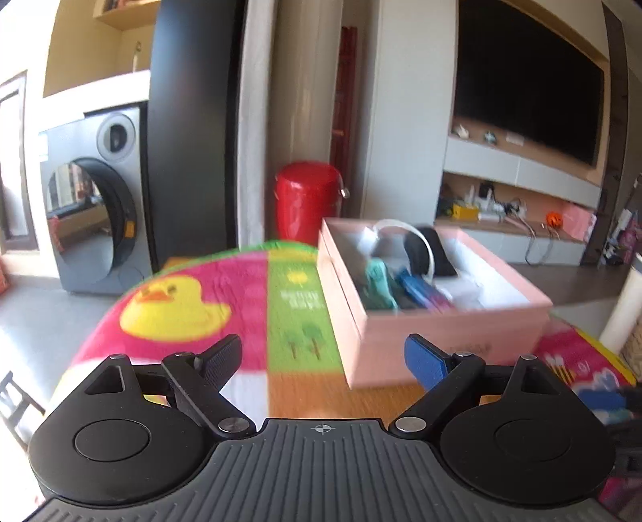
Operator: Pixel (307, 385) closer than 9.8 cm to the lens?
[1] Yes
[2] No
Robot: [2] No
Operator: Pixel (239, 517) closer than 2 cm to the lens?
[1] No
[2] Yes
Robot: [1] No
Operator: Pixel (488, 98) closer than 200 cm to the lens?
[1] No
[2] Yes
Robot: [2] Yes
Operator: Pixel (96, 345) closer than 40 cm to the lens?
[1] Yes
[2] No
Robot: [1] Yes
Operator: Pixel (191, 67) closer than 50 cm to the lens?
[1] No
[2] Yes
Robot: [1] No
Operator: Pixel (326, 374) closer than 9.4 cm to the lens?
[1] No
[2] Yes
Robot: [1] No
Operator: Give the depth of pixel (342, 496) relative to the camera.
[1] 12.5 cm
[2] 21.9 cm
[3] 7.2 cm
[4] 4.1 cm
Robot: [4] 4.1 cm
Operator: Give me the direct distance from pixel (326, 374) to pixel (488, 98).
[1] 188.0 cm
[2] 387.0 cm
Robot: [1] 188.0 cm
